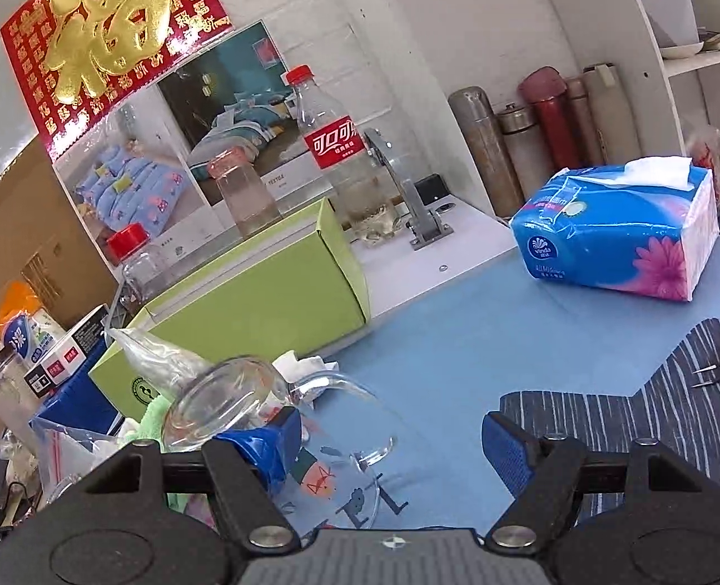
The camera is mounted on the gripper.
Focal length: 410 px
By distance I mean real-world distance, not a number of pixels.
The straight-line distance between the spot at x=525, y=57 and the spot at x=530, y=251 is 47.9 centimeters.
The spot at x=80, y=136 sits 53.2 centimeters from the camera.
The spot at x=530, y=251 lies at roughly 29.1 centimeters from the camera.
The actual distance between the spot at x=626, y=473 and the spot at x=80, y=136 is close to 75.4 centimeters.
